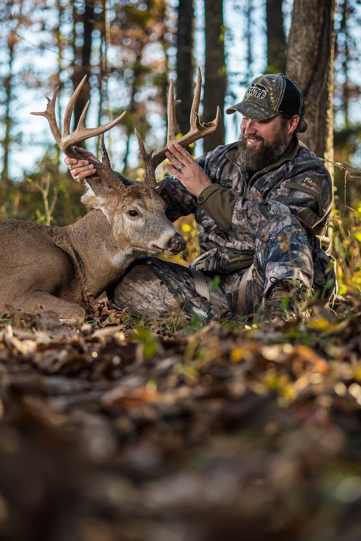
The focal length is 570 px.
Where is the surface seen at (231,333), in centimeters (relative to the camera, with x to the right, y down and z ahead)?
(26, 32, 289)

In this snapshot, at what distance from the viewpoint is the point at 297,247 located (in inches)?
176

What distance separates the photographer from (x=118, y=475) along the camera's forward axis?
136 cm

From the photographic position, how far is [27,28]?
2039cm

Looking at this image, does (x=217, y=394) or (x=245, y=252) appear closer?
(x=217, y=394)

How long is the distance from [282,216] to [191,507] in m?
3.80

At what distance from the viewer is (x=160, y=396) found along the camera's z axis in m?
1.86

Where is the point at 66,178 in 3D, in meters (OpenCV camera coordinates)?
(-2.89, -2.33, 14.48)

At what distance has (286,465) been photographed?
4.33 ft

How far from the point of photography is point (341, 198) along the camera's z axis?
13.0m

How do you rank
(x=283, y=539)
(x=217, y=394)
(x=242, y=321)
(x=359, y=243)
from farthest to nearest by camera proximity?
(x=359, y=243) > (x=242, y=321) > (x=217, y=394) > (x=283, y=539)

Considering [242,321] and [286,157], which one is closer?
[242,321]

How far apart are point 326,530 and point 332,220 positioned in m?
6.49

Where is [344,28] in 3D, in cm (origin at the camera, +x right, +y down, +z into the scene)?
(625, -925, 2189)

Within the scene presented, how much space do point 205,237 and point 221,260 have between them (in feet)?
1.16

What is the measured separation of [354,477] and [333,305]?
4141 millimetres

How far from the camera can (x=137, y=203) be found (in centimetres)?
561

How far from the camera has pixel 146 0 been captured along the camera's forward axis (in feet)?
73.6

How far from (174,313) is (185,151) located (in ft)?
5.08

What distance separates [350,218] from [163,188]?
3.79 metres

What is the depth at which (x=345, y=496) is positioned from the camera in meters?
1.27

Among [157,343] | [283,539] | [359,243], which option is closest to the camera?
[283,539]

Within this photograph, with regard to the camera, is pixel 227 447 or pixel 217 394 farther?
pixel 217 394
